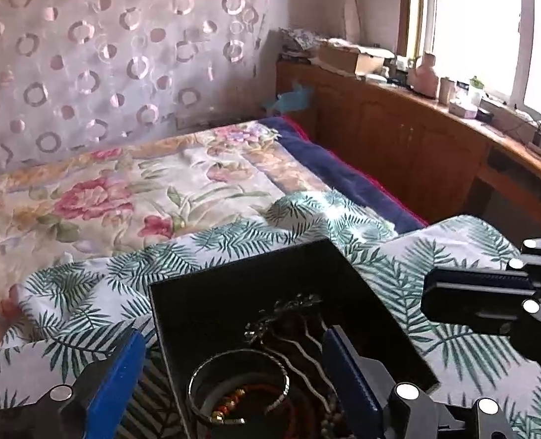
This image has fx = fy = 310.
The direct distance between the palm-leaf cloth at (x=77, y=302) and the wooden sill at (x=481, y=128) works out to 151 cm.
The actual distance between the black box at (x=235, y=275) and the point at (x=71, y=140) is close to 188 cm.
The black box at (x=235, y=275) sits 19 cm from the camera.
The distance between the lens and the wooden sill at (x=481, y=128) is 105 cm.
